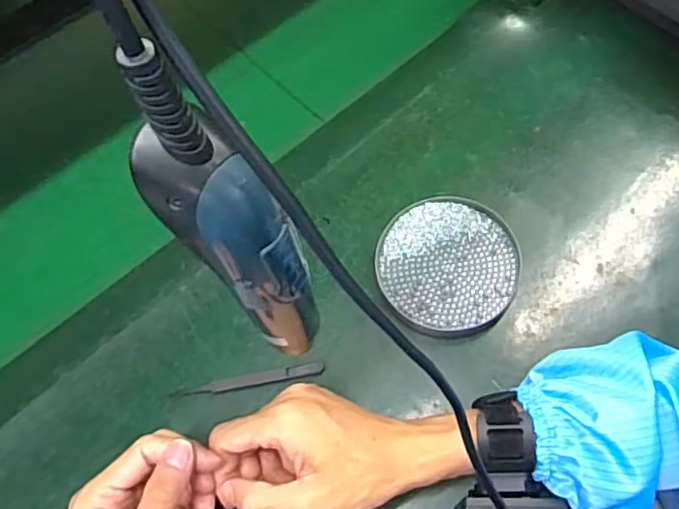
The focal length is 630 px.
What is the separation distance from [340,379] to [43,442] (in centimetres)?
20.0

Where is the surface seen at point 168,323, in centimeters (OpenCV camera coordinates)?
(-12.4, 5.1, 49.6)

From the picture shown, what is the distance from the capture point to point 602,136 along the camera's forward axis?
53.5 cm

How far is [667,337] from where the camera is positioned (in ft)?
1.464

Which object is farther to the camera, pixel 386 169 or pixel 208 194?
pixel 386 169

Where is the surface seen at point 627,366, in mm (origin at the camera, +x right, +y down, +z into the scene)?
(184, 72, 381)

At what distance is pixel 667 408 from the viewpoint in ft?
1.195

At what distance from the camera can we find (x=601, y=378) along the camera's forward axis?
385mm

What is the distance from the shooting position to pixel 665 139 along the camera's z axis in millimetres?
527

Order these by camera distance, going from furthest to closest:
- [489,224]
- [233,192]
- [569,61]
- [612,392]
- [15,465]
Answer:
[569,61]
[489,224]
[15,465]
[612,392]
[233,192]

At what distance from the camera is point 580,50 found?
58.1cm

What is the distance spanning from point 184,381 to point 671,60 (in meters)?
0.526

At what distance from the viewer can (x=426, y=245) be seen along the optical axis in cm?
49.8

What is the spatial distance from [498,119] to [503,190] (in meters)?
0.078

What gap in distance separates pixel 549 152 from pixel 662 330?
0.181 m

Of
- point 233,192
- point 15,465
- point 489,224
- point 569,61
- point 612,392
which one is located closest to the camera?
point 233,192

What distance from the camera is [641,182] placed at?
50.7cm

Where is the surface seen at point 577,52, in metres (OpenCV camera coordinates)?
(0.233, -0.198, 0.580)

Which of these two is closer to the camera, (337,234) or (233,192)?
(233,192)

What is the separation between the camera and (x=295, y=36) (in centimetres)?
64.6

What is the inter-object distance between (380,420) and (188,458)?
11.4 centimetres

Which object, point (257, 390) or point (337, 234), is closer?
point (257, 390)

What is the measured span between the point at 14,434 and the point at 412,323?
0.277m
